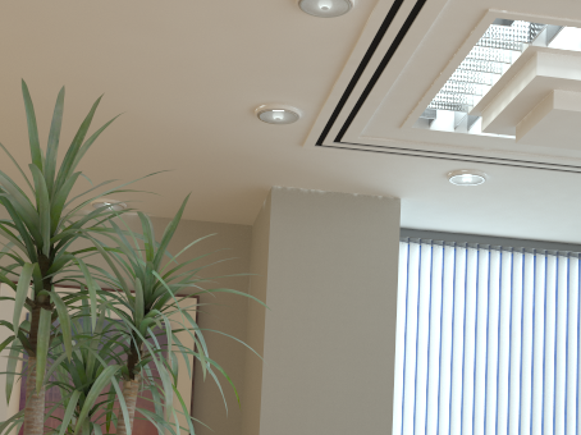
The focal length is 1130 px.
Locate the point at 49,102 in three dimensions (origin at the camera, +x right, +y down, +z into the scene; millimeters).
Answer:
(-1183, -551, 5705)

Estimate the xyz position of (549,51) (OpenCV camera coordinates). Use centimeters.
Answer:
(108, -68, 484)

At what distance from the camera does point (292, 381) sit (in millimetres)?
6547

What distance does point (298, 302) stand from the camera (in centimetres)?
668

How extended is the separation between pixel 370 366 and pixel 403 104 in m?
1.83

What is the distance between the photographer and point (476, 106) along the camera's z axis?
17.9ft

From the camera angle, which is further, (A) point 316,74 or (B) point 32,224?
(A) point 316,74

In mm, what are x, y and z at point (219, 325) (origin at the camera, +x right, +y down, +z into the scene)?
(-473, 718, 7510)

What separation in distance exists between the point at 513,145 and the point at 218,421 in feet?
9.00

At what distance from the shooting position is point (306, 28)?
4.75 meters

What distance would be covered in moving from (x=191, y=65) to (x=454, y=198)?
2.31 metres

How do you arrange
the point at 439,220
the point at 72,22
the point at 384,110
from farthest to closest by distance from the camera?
1. the point at 439,220
2. the point at 384,110
3. the point at 72,22

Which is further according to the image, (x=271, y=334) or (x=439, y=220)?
(x=439, y=220)

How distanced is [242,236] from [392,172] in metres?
1.57

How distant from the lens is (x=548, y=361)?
7.63 meters

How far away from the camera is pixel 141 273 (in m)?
2.70

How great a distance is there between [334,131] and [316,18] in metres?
1.24

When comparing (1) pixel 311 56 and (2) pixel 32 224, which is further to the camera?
(1) pixel 311 56

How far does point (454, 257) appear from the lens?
7.76m

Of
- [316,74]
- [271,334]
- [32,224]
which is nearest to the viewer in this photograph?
[32,224]

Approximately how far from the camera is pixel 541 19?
4538 mm

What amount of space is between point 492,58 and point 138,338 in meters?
2.78

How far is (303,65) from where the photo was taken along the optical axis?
5106 millimetres
